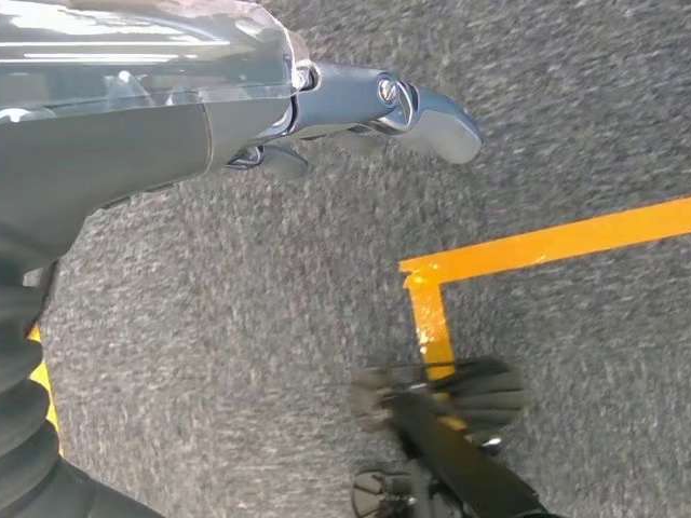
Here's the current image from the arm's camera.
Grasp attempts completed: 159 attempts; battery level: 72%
From the grey carpet @ (604, 86), how far is pixel (229, 444)?
Close to 34.4 centimetres.
How far is pixel (500, 147) from where the picture was taken?
29.0 centimetres, roughly.
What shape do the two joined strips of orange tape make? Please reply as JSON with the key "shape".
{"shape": "corner"}
What's the camera depth reading for the grey carpet @ (604, 86)?
About 27.4 centimetres from the camera.
Find the distance between pixel (560, 131) and the camera.
28.1 centimetres.
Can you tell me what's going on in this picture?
A shiny grey robotic hand with a clear cover reaches over a grey carpet marked with orange tape, with a blurry dark device near the bottom.
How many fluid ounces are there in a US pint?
There are 16 US fluid ounces in a US pint.
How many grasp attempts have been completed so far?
159 attempts
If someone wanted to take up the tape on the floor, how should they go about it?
Peel it slowly from one end
